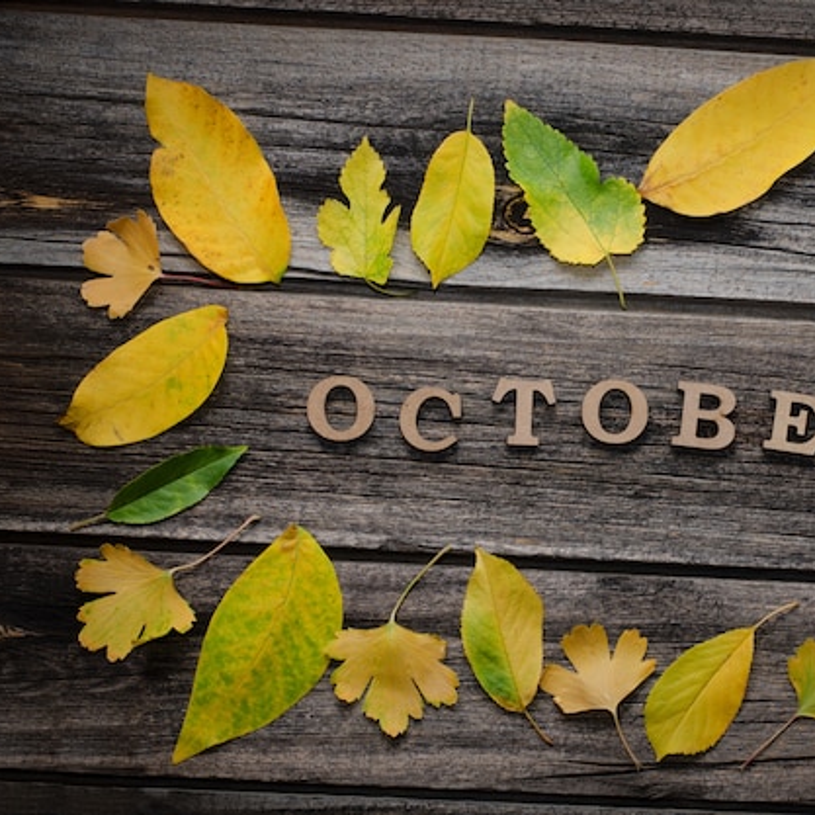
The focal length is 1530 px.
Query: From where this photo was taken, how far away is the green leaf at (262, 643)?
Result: Approx. 19.0 inches
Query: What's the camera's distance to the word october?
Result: Approx. 19.4 inches
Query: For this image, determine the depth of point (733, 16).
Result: Approx. 19.6 inches
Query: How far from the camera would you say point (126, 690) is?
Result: Approx. 19.3 inches
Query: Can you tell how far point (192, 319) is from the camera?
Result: Approx. 19.3 inches
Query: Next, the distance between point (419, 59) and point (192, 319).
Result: Approx. 4.4 inches
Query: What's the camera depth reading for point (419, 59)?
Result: Approx. 19.5 inches
